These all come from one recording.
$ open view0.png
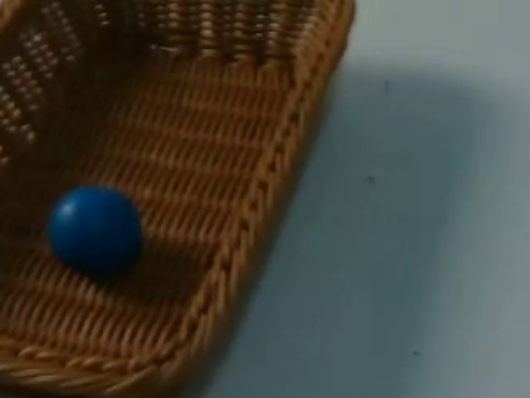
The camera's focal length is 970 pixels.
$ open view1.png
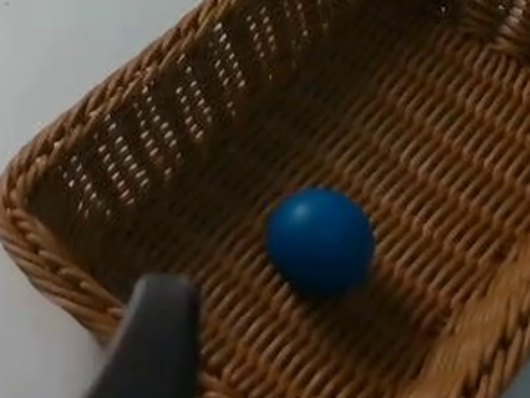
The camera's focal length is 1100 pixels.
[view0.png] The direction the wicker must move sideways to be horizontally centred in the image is right.
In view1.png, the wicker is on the right.
